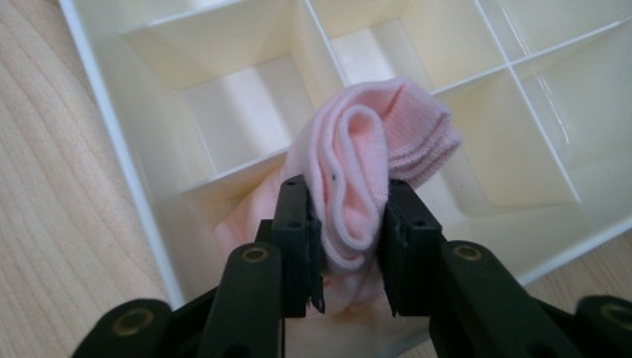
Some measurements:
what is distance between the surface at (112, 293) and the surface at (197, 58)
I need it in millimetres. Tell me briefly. Somewhere around 106 millimeters.
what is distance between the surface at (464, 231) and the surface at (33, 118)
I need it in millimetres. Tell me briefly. Somewhere around 208 millimeters.
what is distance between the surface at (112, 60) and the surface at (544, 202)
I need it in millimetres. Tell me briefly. Somewhere around 160 millimeters.
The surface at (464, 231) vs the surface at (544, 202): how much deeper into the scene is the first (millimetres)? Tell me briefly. Roughly 27 millimeters.
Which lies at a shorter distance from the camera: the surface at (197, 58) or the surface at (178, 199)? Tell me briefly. That's the surface at (178, 199).
